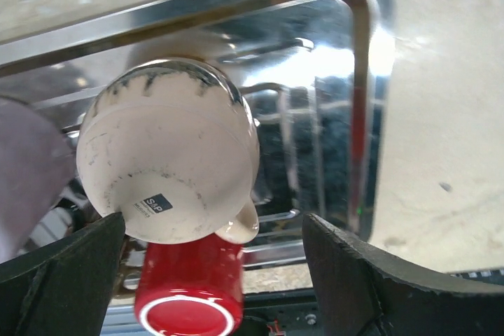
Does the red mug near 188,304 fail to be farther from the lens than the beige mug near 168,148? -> no
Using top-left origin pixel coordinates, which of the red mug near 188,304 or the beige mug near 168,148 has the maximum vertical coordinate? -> the red mug
